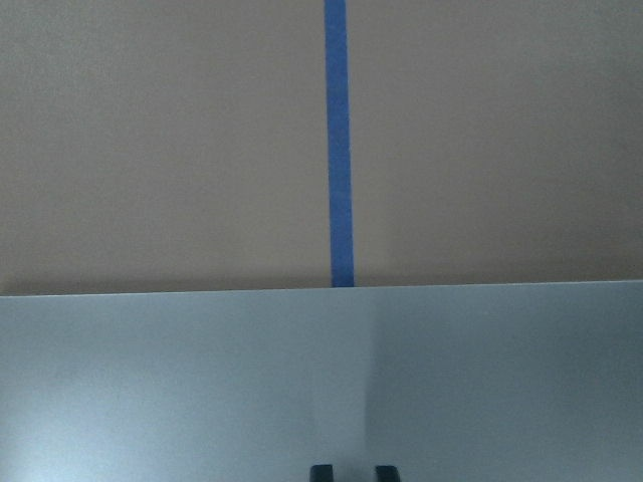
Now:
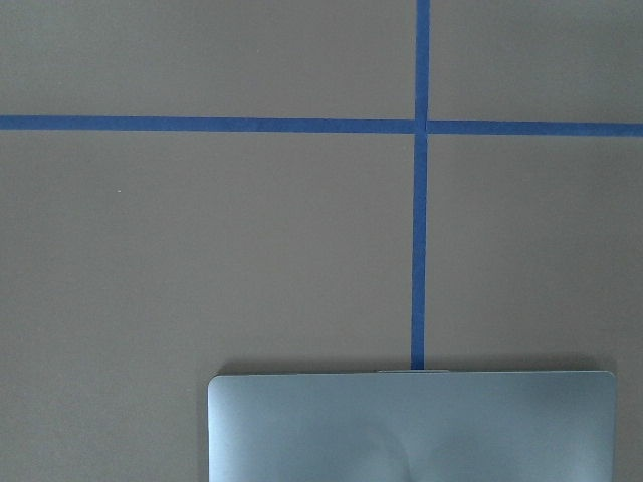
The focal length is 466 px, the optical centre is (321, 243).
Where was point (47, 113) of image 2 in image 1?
out of view
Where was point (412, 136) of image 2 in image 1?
out of view
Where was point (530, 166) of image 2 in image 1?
out of view
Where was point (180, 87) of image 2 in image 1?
out of view
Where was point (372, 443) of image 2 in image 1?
[263, 425]
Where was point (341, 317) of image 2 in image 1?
[213, 207]
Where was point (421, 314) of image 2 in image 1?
[349, 199]
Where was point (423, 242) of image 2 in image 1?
[347, 80]
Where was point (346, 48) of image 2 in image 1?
out of view
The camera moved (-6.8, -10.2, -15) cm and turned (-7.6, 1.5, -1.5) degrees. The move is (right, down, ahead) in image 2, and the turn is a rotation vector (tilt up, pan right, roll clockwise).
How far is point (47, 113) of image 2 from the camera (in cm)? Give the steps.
Match in image 1: out of view, so can't triangulate
Estimated depth: about 34.1 cm
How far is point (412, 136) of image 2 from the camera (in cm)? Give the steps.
Match in image 1: out of view, so can't triangulate
Estimated depth: about 34.8 cm
